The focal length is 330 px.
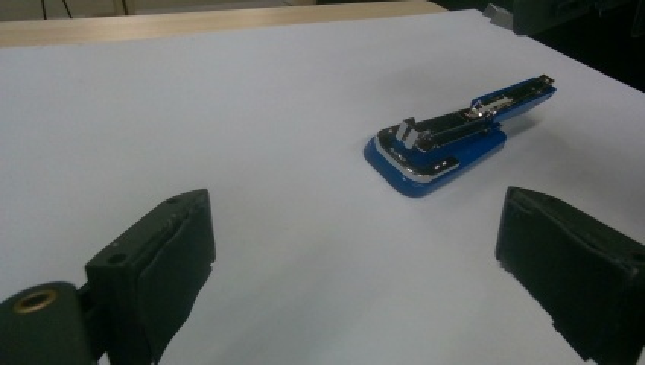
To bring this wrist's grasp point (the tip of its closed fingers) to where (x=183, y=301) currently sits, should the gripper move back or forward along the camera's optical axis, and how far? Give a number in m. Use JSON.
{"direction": "back", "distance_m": 0.038}

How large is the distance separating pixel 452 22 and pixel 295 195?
17.59 inches

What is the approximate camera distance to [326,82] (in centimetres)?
31.0

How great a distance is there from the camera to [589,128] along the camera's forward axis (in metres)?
0.353

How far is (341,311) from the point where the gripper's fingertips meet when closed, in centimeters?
7.5

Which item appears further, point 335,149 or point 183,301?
point 335,149

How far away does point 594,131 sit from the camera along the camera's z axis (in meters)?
0.349

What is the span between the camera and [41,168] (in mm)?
185

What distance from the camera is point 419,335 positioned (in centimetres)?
16.2

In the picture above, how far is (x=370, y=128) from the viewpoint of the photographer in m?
0.273

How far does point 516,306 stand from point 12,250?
0.845ft

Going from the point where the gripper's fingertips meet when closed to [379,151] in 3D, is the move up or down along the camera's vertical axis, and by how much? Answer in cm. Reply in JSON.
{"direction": "up", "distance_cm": 3.0}

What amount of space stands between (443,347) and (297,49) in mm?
299

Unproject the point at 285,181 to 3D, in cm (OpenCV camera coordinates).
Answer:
(-2.4, -0.1, 21.4)

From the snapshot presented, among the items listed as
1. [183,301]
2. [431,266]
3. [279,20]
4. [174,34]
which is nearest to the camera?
[183,301]

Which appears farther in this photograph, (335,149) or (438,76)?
(438,76)

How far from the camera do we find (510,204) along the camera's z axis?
0.280 ft

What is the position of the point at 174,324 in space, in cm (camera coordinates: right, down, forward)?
(-3.3, 3.1, 7.2)

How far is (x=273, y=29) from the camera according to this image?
363mm

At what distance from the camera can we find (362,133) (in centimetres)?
26.6

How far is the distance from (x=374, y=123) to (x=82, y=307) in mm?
248

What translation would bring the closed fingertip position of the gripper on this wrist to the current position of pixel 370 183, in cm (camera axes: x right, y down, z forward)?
(2.3, -0.7, 11.5)

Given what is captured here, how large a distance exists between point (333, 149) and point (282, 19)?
289 mm

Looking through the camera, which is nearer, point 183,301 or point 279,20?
point 183,301

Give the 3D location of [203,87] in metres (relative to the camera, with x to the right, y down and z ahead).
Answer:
(-0.097, -0.077, 0.267)

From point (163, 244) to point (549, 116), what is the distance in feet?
1.340

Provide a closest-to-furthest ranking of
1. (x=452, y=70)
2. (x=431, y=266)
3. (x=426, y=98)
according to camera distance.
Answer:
1. (x=431, y=266)
2. (x=426, y=98)
3. (x=452, y=70)
